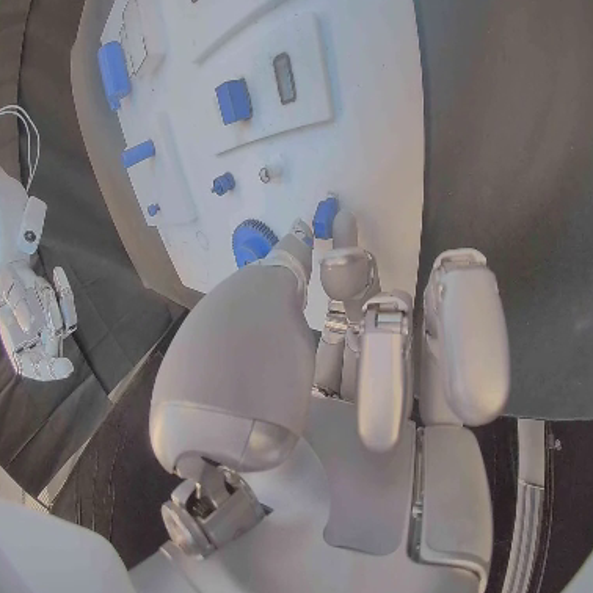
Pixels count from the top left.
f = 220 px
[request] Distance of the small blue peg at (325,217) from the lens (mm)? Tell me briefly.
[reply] Maybe 128 millimeters.
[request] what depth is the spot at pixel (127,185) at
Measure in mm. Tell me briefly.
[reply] Its depth is about 330 millimeters.
